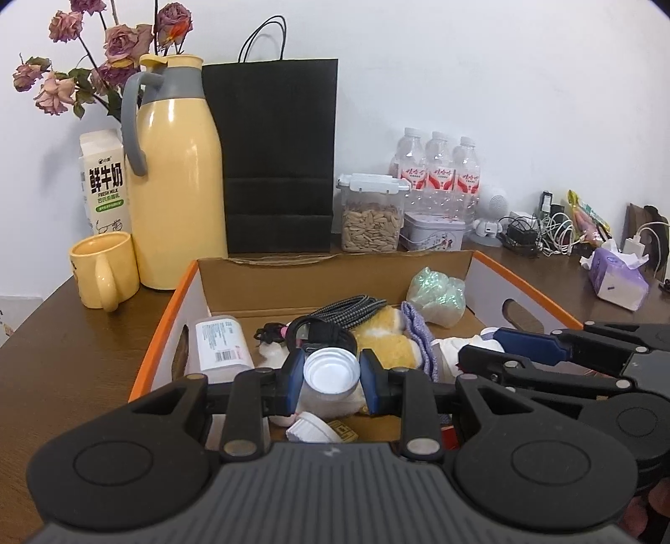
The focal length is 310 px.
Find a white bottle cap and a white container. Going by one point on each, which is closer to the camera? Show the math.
White bottle cap: at (331, 370), depth ~ 13.7 cm
White container: at (434, 233), depth ~ 52.9 cm
Depths: 13.7 < 52.9
Answer: white bottle cap
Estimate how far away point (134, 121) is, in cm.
25.8
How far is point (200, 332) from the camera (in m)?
0.198
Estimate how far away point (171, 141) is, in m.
0.312
